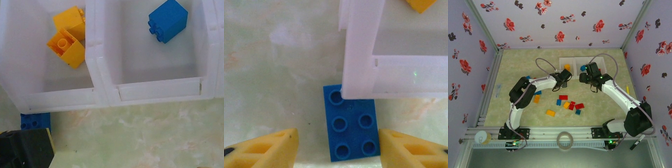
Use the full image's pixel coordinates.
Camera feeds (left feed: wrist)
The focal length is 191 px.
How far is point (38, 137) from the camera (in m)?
0.200
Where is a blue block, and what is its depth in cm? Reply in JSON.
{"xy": [167, 19], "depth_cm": 23.5}
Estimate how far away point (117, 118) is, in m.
0.255
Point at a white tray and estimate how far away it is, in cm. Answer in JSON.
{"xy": [101, 91], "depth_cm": 21.5}
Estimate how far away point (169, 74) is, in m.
0.253
